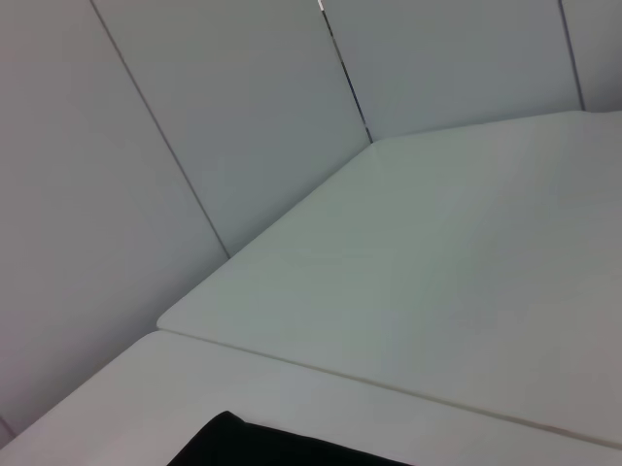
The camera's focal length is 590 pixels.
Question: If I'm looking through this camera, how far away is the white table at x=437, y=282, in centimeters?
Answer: Roughly 64.4 cm from the viewpoint.

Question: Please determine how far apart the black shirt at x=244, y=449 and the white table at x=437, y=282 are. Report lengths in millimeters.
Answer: I get 270 mm.

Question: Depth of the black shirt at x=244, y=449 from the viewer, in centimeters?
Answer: Close to 52.0 cm.

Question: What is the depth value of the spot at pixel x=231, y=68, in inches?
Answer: Somewhere near 37.8 in.

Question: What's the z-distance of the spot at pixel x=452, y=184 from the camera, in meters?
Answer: 0.849 m from the camera.

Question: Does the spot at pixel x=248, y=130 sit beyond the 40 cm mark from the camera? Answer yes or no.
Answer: Yes.

